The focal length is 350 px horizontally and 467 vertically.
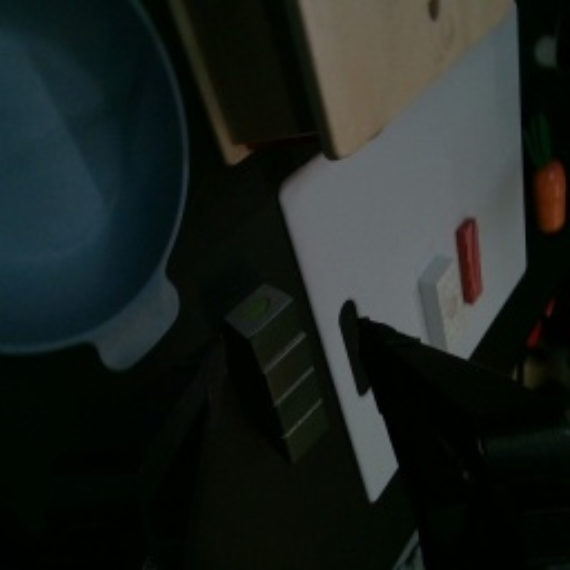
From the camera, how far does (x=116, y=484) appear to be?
69mm

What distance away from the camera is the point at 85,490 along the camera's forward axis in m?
0.069

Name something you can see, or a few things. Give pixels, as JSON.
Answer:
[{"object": "dark ridged block", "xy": [279, 359]}]

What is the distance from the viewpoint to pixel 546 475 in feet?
0.236

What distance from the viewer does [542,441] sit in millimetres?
72

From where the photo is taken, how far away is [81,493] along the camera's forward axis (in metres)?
0.069

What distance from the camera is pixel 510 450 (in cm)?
7.2

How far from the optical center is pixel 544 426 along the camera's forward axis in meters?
0.073
